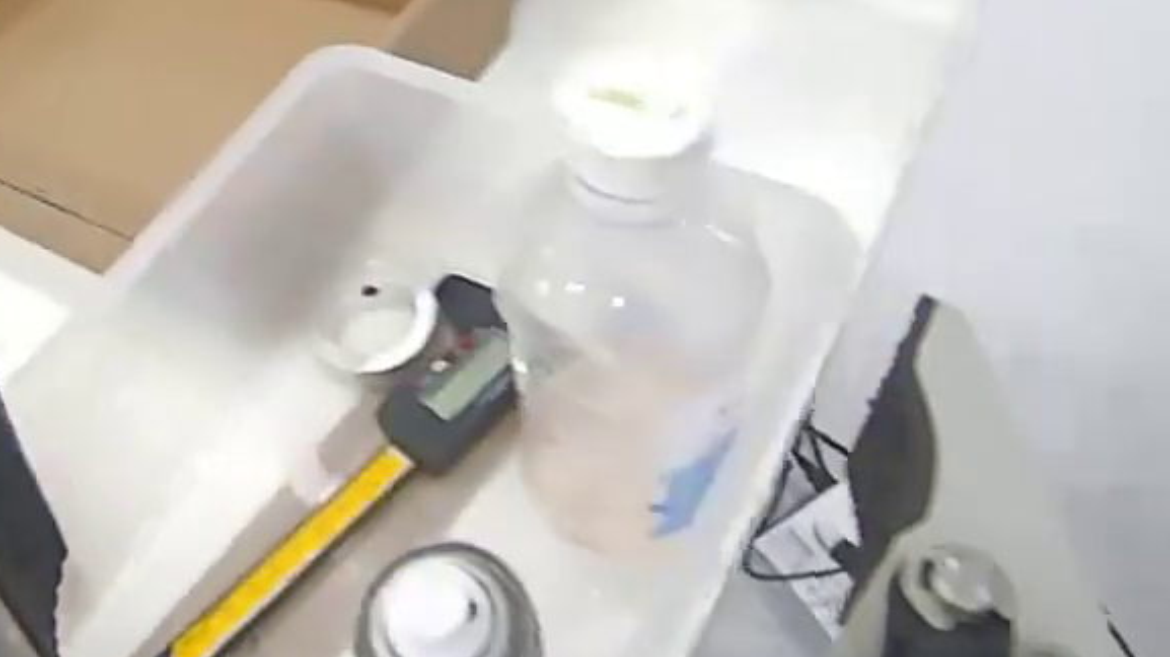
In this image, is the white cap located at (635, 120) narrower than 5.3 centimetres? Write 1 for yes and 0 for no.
1
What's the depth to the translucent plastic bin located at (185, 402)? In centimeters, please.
About 35.7 centimetres
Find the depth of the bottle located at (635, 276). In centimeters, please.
About 21.8 centimetres
